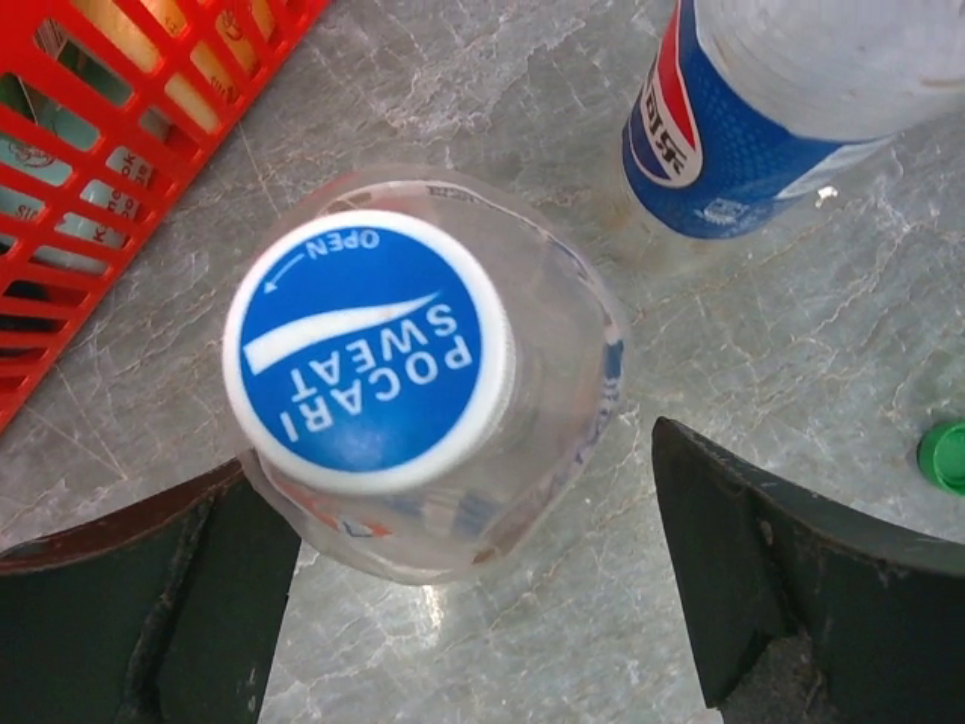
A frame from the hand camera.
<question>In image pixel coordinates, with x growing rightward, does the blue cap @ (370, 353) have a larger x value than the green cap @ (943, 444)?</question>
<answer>no</answer>
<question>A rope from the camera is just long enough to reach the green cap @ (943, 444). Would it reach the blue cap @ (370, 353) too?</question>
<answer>yes</answer>
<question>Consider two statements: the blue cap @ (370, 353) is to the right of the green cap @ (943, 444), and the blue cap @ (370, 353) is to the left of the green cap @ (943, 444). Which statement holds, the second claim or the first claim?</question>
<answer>the second claim</answer>
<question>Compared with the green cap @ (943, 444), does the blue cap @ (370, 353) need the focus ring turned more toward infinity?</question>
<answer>no</answer>
